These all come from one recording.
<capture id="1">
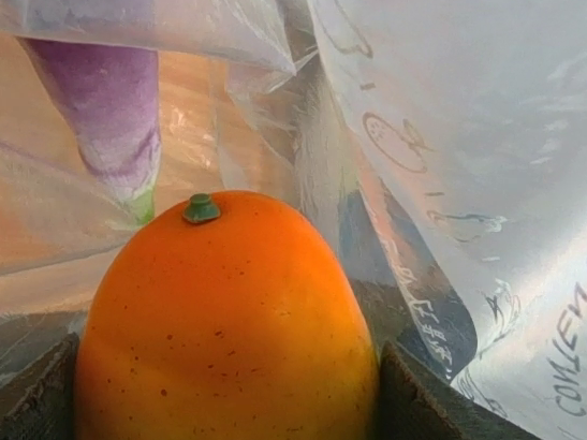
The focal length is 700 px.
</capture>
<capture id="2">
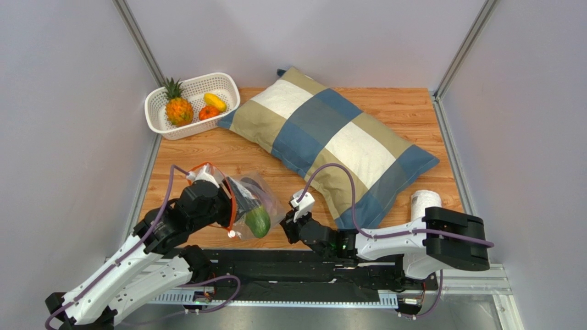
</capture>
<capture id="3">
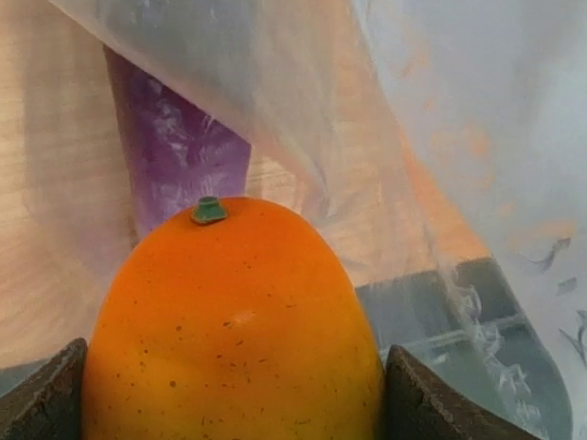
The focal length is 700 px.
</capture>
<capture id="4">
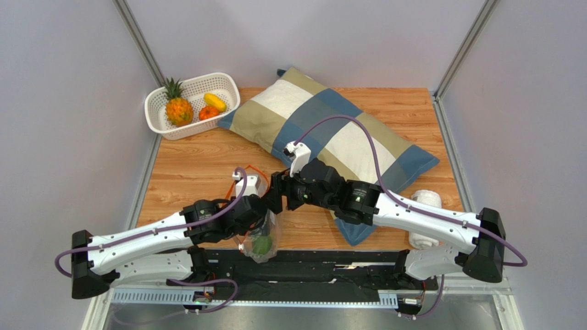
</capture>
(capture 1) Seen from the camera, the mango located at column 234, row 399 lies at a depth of 12 centimeters.
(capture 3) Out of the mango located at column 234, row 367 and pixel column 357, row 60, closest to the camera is the mango located at column 234, row 367.
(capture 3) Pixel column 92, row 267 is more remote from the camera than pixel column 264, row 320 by 13 centimeters.
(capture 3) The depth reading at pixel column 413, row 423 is 12 centimeters.
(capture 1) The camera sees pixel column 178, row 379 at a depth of 12 centimeters.
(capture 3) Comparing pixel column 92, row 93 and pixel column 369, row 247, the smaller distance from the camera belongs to pixel column 92, row 93.
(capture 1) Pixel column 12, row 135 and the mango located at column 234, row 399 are 22 centimeters apart.
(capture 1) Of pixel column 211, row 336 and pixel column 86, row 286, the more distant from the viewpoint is pixel column 86, row 286.
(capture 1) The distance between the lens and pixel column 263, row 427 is 12 centimeters.
